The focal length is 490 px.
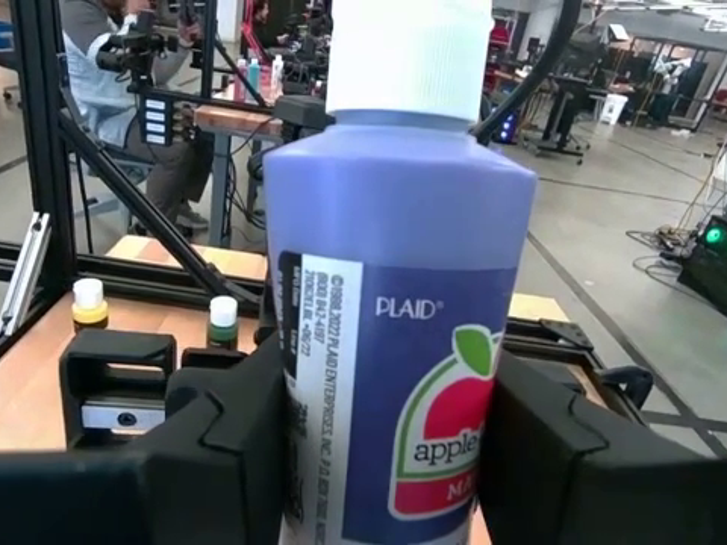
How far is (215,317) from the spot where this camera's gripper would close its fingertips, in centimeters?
41.9

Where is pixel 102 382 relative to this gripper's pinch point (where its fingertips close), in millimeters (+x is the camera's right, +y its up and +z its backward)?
(-94, -20, -55)

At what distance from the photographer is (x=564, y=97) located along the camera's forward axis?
5749 mm

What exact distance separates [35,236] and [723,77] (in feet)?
22.19

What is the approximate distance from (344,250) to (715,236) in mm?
3921

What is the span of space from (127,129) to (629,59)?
5.64 meters

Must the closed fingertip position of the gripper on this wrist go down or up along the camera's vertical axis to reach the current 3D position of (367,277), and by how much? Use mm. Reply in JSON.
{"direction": "up", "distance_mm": 17}

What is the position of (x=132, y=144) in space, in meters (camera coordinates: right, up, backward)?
(-0.956, 0.530, -1.967)

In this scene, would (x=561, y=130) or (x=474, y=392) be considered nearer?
(x=474, y=392)

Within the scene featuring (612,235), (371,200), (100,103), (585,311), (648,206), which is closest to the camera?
(371,200)

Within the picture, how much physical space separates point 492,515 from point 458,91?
7.1cm

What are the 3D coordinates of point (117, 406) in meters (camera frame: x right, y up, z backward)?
(-0.083, -0.045, -0.161)

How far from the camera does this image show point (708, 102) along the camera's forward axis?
218.80 inches

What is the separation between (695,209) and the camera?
4.51 m

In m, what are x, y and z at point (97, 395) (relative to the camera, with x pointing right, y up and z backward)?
(-0.091, -0.042, -0.162)

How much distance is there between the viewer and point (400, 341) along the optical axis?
74 millimetres

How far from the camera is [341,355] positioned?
0.08m

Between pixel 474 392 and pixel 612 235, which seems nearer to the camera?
pixel 474 392

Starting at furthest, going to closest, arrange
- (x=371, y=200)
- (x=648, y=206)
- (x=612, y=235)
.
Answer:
1. (x=648, y=206)
2. (x=612, y=235)
3. (x=371, y=200)

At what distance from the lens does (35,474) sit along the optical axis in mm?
32

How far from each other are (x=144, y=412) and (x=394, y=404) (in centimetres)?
12.2

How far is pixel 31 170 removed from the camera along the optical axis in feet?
1.82

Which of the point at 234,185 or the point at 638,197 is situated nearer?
the point at 234,185

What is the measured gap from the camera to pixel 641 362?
2401 millimetres

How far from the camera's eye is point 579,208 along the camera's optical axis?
178.48 inches

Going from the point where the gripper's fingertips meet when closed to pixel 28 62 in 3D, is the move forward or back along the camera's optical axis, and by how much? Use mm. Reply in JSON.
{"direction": "forward", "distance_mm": 392}

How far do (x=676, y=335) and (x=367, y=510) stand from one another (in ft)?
10.30
